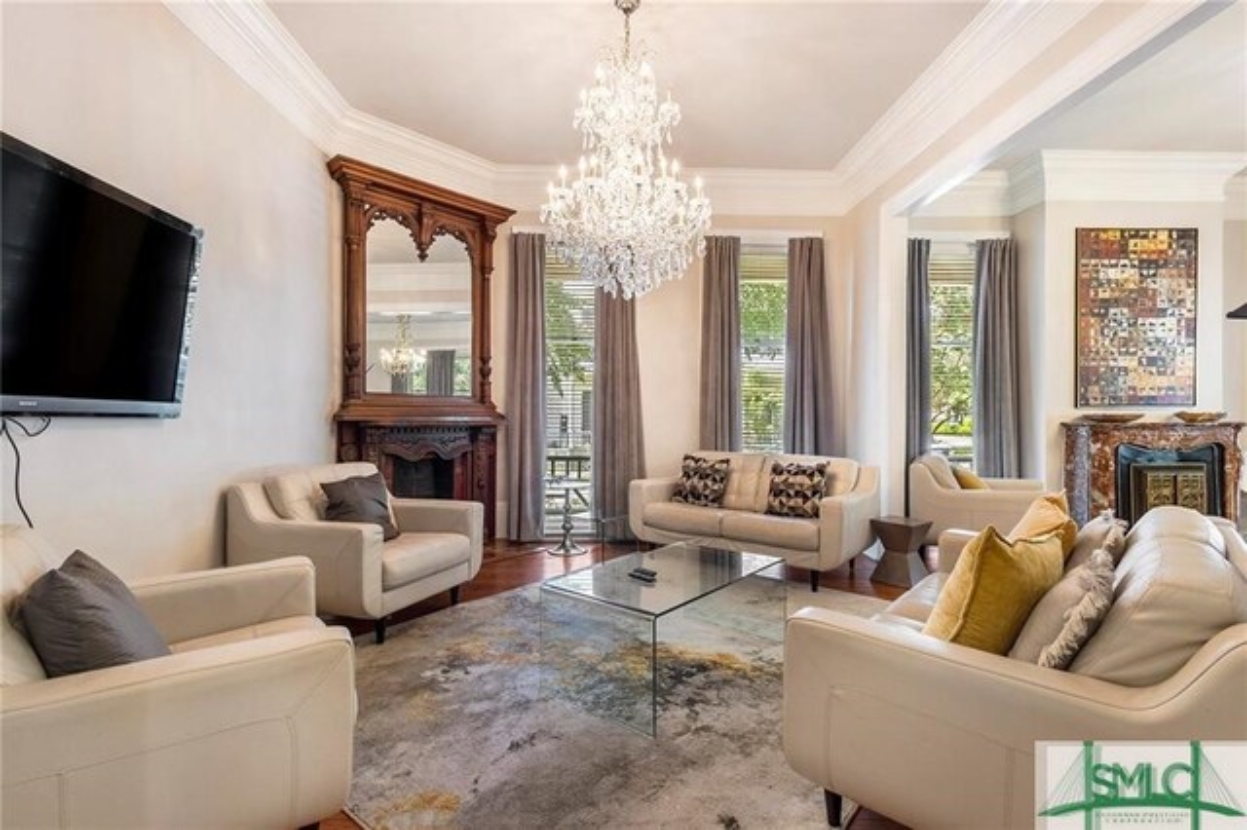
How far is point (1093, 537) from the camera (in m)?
1.84
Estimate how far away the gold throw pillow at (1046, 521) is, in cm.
206.2
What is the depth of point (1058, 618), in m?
1.47
